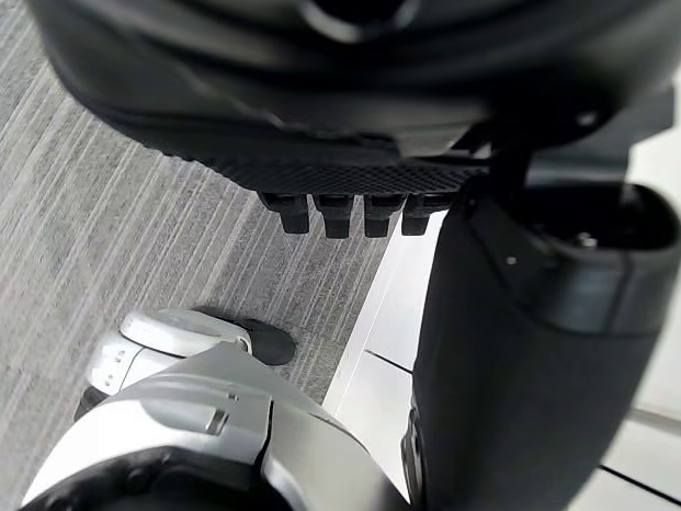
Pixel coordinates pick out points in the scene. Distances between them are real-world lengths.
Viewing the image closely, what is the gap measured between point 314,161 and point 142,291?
579 millimetres

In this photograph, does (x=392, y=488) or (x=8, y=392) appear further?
(x=8, y=392)

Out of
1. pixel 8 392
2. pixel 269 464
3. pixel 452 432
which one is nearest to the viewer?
pixel 452 432

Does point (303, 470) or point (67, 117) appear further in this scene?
point (67, 117)

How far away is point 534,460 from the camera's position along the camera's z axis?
2.02 inches

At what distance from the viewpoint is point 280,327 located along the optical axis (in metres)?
0.592

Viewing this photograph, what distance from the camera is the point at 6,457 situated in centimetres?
52.0

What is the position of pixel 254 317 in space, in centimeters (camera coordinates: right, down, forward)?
(-15.0, 11.0, 58.1)

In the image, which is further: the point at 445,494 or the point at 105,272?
the point at 105,272

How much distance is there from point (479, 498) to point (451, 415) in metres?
0.016

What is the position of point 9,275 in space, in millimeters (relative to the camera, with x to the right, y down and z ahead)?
(-501, 31, 515)

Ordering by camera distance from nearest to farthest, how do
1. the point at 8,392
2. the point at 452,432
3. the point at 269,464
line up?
the point at 452,432
the point at 269,464
the point at 8,392

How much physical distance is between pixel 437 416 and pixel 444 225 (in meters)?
0.038

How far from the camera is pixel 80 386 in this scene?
0.535 m

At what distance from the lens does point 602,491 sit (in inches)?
6.49

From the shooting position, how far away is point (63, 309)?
20.83 inches

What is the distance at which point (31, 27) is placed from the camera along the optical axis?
52.9cm

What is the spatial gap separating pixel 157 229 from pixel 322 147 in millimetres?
573

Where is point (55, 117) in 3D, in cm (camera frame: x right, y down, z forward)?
(-43.7, -21.1, 53.2)

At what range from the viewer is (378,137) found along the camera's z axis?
5.7 centimetres

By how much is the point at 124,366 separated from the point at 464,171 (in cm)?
31.9

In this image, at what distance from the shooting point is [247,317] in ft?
1.895

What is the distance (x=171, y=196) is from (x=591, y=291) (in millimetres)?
614
